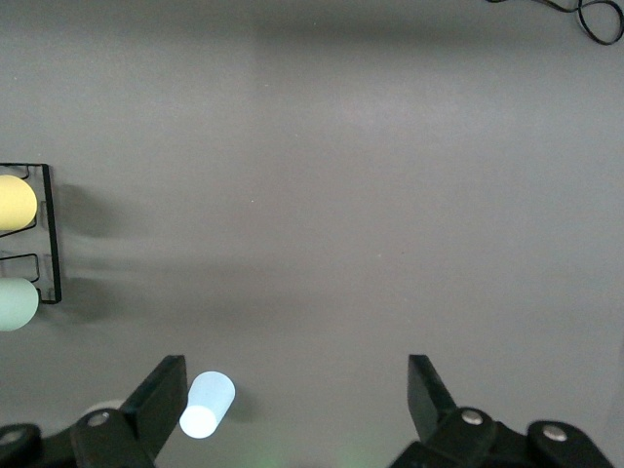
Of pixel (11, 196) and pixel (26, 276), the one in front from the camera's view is pixel (11, 196).
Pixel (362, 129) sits 22.0 inches from the camera.
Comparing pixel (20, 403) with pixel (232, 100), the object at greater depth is pixel (20, 403).
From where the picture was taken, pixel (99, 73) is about 21.6 inches away.
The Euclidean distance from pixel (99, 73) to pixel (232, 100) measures 7.8 inches.
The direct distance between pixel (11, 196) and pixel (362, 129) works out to 19.0 inches.
